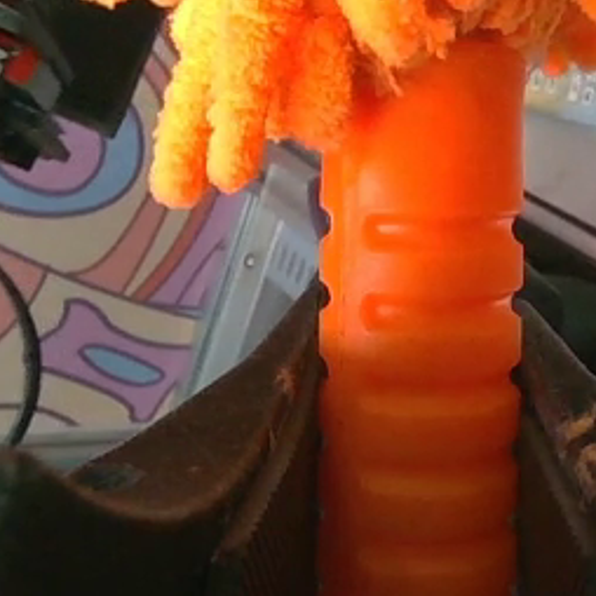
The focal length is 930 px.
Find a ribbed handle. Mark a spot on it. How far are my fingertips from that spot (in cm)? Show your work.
Where the fingertips would meet: pixel (423, 315), depth ≈ 14.9 cm
Ribbed handle: pixel (423, 191), depth ≈ 10.3 cm
Ahead = object depth − fingertip depth = 10.3 − 14.9 = -4.6 cm
Right of the fingertips ≈ 0.0 cm
Down from the fingertips ≈ -1.9 cm
Distance = √(ahead² + right² + down²) = √((-4.6)² + 0.0² + (-1.9)²) = 5.0 cm
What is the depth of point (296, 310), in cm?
13.3
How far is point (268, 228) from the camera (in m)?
0.62
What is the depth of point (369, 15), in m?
0.09
